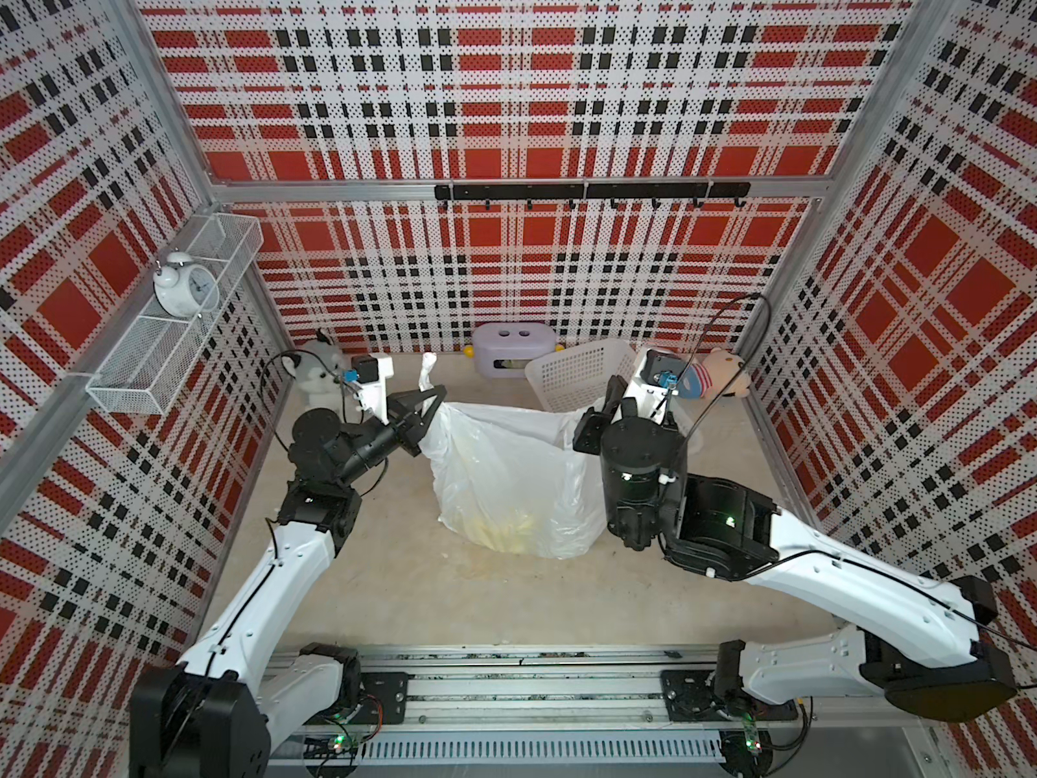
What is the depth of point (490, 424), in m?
0.680
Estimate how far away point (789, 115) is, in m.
0.834
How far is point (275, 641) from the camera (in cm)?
47.0
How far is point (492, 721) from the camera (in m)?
0.741
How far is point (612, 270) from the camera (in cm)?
110.1
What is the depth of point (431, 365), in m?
0.644
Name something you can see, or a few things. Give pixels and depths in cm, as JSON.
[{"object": "white alarm clock", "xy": [185, 288], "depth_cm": 70.8}, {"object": "white wire mesh shelf", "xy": [146, 367], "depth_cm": 70.0}, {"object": "metal base rail", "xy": [516, 711], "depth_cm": 74.3}]
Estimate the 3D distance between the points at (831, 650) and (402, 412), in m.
0.571
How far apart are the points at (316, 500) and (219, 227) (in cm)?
63.5
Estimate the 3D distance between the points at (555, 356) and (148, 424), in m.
0.789
